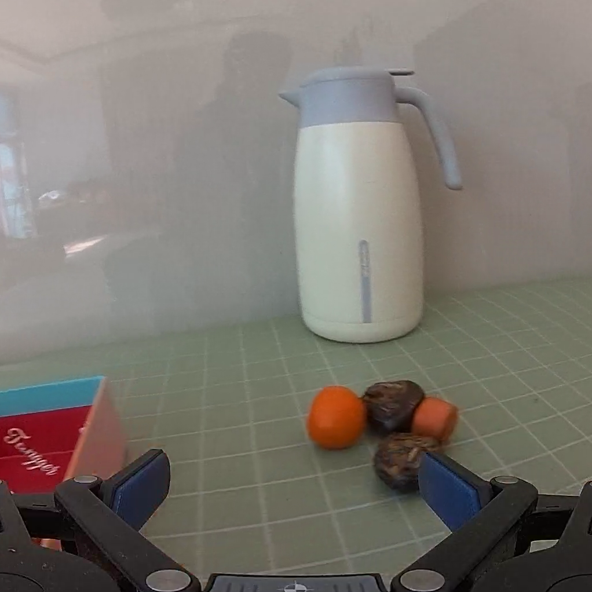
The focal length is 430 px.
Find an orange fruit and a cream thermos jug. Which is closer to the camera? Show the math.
Orange fruit: at (336, 420), depth: about 26.1 cm
Cream thermos jug: at (355, 185), depth: about 36.2 cm
Compare the depths: 26.1 < 36.2
Closer: orange fruit
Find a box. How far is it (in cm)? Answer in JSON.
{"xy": [36, 436], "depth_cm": 28.0}
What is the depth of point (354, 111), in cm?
34.1
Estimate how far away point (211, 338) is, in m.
0.465
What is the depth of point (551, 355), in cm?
35.5
